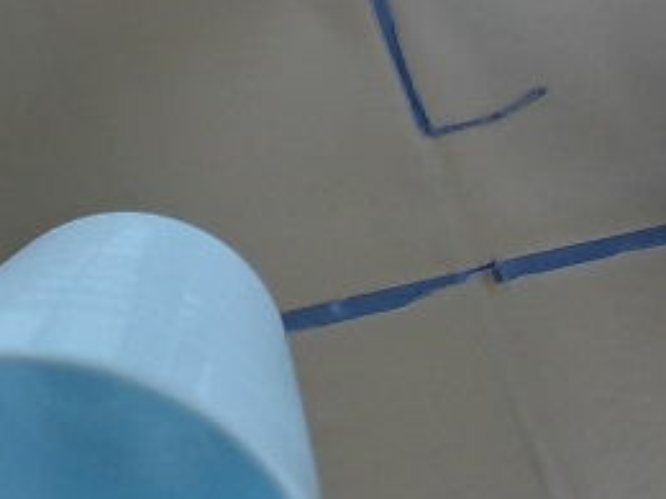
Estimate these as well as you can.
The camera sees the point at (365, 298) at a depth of 531 millimeters.
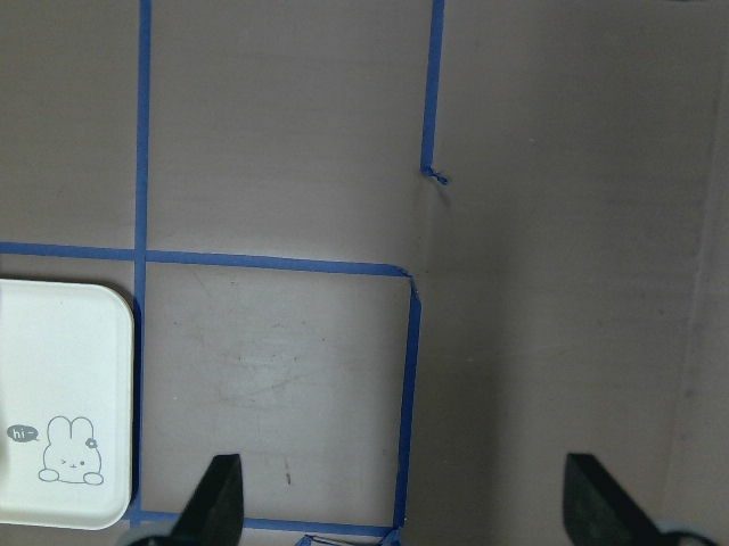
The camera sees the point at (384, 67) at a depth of 438 millimeters.
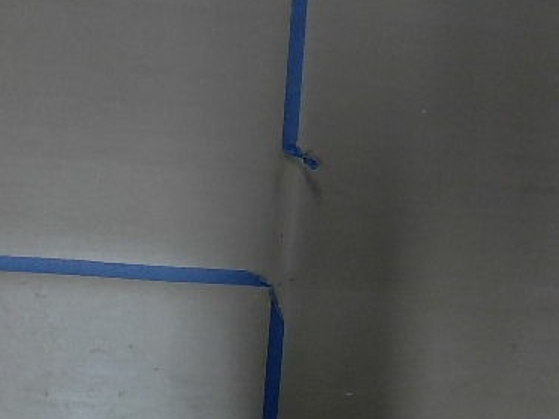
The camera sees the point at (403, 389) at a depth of 469 millimeters.
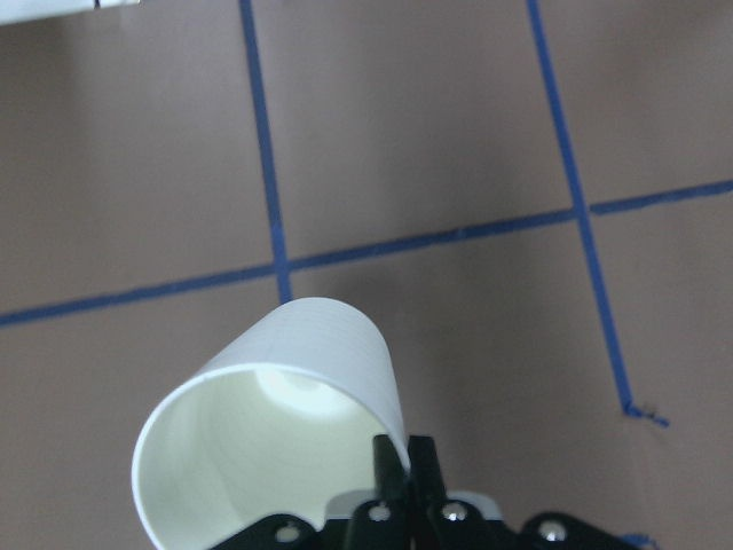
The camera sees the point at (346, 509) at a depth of 122 millimeters.
